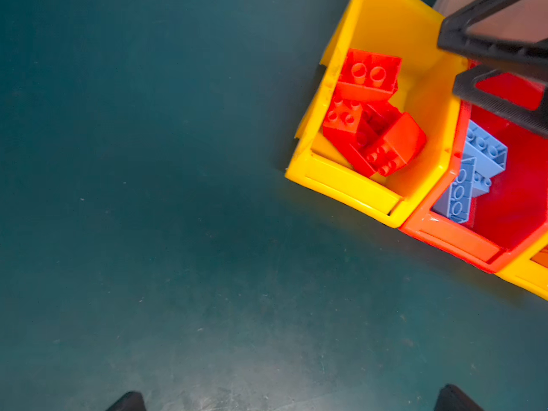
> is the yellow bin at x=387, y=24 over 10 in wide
No
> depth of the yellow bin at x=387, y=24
10.7 in
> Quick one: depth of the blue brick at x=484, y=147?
11.6 in
